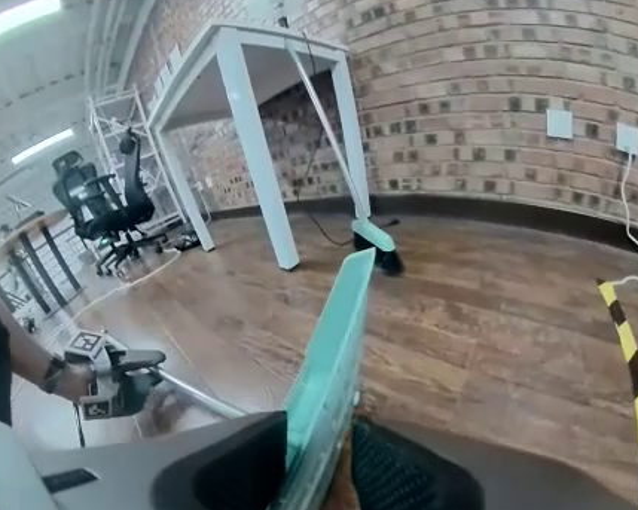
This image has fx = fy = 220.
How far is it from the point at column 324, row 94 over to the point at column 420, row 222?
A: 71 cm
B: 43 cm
A
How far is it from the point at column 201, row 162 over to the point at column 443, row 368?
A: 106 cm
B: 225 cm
B
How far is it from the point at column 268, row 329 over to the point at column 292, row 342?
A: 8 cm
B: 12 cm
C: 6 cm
A
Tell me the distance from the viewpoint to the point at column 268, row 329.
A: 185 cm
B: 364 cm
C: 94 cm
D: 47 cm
D
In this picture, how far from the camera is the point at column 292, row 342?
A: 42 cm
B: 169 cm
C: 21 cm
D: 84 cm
A
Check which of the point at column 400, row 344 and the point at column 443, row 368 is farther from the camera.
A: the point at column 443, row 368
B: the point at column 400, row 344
B
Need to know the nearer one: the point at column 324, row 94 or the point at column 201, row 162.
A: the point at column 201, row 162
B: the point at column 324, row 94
B
